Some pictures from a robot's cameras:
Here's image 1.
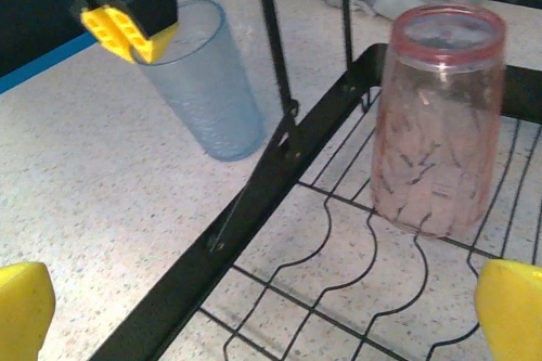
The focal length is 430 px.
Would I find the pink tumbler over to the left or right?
right

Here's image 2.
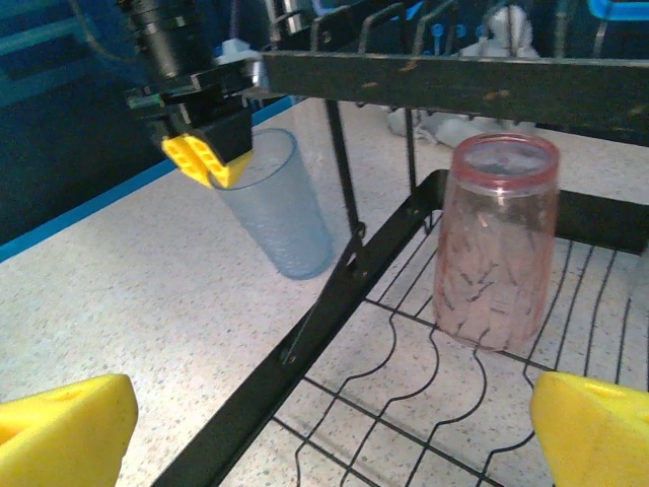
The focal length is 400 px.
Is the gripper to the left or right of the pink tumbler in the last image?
left

